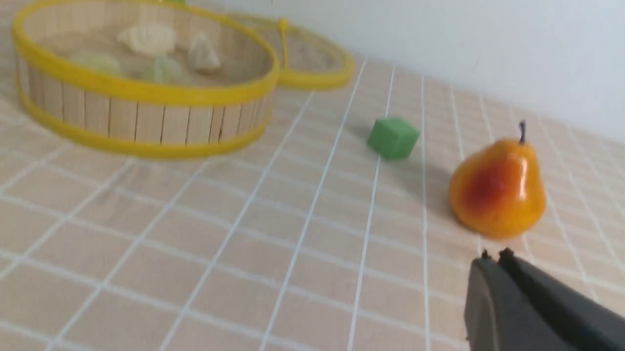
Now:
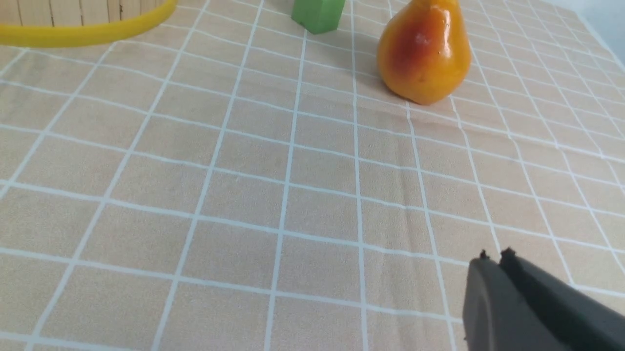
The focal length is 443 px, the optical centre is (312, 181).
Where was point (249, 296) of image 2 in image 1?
out of view
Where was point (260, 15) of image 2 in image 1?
[338, 139]
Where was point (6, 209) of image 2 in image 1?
[97, 311]
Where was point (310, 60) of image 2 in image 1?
[383, 184]
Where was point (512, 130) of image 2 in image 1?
[589, 275]
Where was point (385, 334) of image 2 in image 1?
out of view
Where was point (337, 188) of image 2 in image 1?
[406, 322]
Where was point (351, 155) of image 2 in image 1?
[421, 284]
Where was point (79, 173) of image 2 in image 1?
[166, 281]
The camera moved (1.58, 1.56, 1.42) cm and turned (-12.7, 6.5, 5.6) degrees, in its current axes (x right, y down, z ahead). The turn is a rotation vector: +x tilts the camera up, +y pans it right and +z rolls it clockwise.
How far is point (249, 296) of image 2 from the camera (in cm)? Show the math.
In image 1: out of view, so can't triangulate
Depth by eye ~ 22.3 cm
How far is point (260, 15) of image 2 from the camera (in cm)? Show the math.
In image 1: (338, 139)
Lens distortion: small
Without the rotation = (338, 139) rotated by (12.7, -6.5, -5.6) degrees = (278, 36)
Parallax in y = 36 - 15 = 21 px
Pixels from centre = 36 - 181 = -145 px
Depth = (focal length * move down - pixels from centre * move ahead) / parallax = (443 * 1.56 - (-145) * 1.42) / 21 = (691.08 - (-205.9)) / 21 = 896.98 / 21 = 42.7 cm
